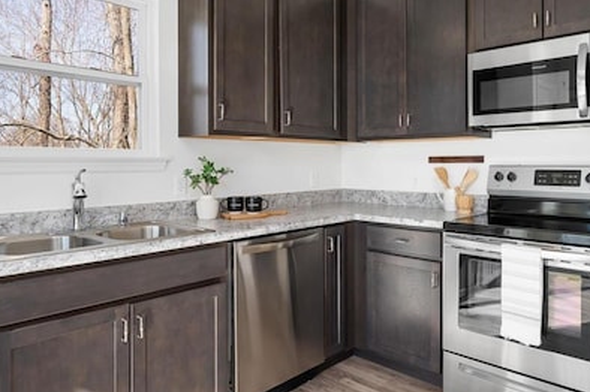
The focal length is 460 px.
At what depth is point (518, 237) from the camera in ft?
7.07

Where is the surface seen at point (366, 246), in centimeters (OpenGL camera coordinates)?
(46, -32, -295)

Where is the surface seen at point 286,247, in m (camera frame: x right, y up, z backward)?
(-0.04, -0.28, -2.54)

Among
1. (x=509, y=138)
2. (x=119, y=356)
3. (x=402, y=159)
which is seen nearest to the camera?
(x=119, y=356)

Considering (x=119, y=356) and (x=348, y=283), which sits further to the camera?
(x=348, y=283)

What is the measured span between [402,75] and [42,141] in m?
2.13

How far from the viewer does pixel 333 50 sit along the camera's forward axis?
321cm

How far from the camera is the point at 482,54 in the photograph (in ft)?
8.50

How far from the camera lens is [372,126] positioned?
321 centimetres

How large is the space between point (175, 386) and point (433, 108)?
2109 mm

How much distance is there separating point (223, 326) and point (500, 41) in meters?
2.15

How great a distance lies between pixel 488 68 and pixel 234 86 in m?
1.47

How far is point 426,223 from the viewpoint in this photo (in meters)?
2.60

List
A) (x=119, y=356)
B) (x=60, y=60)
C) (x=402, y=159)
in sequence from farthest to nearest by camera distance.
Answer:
1. (x=402, y=159)
2. (x=60, y=60)
3. (x=119, y=356)

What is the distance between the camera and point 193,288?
7.09ft

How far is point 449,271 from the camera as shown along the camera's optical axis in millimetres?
2471

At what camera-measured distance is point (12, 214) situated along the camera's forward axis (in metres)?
2.16

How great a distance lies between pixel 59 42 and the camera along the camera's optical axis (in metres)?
2.38

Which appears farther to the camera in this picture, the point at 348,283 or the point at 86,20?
the point at 348,283

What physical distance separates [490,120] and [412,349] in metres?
1.42

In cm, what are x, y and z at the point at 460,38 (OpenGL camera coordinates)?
(100, 96, -270)

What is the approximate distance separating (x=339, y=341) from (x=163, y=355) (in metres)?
1.25

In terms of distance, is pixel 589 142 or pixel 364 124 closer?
pixel 589 142
